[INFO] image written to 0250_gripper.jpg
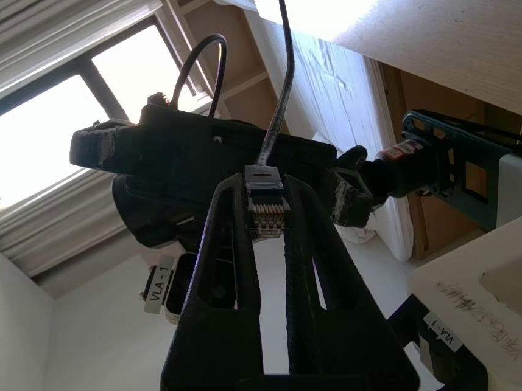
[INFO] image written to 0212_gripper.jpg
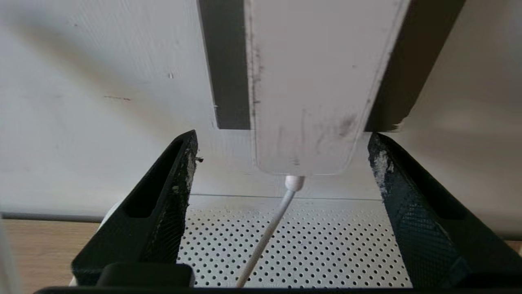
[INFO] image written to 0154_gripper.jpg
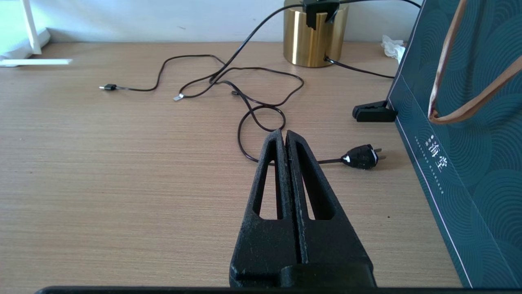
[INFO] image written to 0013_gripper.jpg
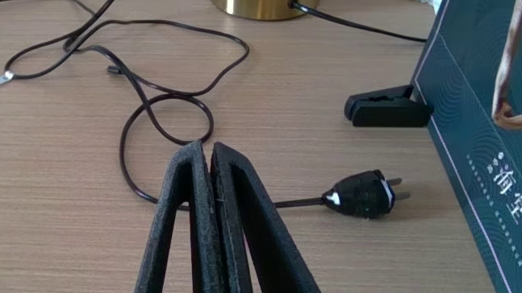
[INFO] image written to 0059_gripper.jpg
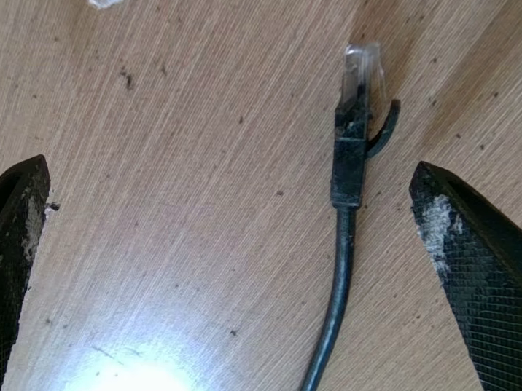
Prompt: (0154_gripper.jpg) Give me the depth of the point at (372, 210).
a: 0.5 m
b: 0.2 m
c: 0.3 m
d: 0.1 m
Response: c

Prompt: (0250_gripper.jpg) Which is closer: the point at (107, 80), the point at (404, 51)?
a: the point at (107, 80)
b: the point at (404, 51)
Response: b

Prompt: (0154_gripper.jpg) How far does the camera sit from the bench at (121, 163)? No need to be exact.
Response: 0.4 m

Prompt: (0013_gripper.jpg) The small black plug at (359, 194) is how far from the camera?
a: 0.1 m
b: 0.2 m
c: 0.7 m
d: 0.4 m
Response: d

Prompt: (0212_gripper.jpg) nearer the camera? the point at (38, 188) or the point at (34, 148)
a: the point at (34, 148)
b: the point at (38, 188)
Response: a

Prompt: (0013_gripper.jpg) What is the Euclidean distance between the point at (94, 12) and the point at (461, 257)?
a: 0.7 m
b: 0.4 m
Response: b

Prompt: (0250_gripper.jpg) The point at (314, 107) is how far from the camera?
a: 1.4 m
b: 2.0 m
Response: b

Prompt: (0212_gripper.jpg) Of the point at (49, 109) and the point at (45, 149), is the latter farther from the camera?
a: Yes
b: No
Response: a

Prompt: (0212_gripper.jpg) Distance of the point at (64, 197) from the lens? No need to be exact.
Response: 0.2 m

